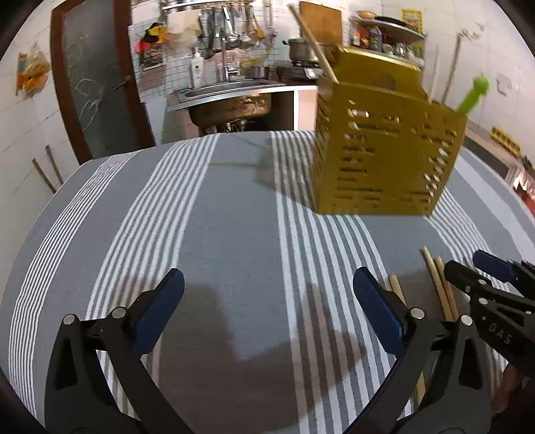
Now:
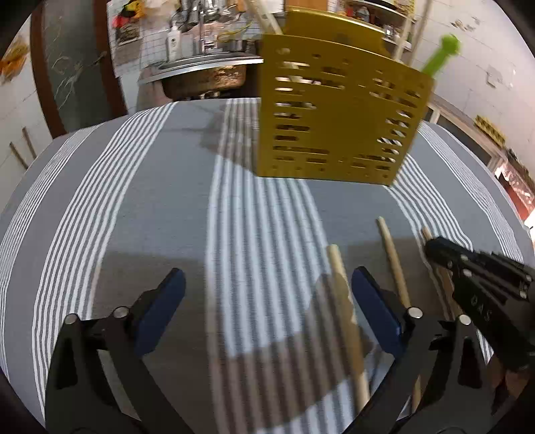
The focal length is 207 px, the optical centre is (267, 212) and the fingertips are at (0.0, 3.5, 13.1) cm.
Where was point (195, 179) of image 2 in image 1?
[261, 217]
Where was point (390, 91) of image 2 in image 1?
[433, 133]
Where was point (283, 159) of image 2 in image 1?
[342, 198]
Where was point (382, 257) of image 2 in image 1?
[429, 283]
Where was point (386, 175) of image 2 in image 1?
[427, 207]
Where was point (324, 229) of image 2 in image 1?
[382, 261]
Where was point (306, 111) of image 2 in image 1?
[365, 156]
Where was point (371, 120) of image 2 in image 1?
[418, 161]
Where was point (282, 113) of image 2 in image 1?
[344, 158]
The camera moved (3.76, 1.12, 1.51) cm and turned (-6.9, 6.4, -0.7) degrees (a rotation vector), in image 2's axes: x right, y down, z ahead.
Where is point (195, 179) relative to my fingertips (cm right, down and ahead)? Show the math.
In image 1: (261, 217)
Lens distortion: small
Corrected for the turn = (261, 217) rotated by (6.9, -6.4, 0.7) degrees = (238, 192)
Disparity in x = 238 - 195 = 43 px
Pixels from centre = 238 - 267 = -29 px
Depth = (focal length * move right - pixels from centre * move ahead) / disparity = (207 * 3.76 - (-29) * 1.51) / 43 = (778.32 - (-43.79)) / 43 = 822.11 / 43 = 19.1 cm
Right of the camera ≈ -6.9 cm
Down from the camera ≈ -3.2 cm
From the fingertips = (right, down, depth) - fingertips = (-6.9, -3.2, 19.1) - (0.0, 3.5, 13.1) = (-6.9, -6.7, 6.0) cm
Is that point where the fingertips would close? no
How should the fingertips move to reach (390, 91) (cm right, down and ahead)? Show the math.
In image 1: (433, 133)
Lens distortion: too large to triangulate
Depth by eye ≈ 12.1 cm
Right of the camera ≈ 9.8 cm
Down from the camera ≈ -9.6 cm
From the fingertips = (right, down, depth) - fingertips = (9.8, -9.6, 12.1) - (0.0, 3.5, 13.1) = (9.8, -13.1, -1.0) cm
Is that point where the fingertips would close? no
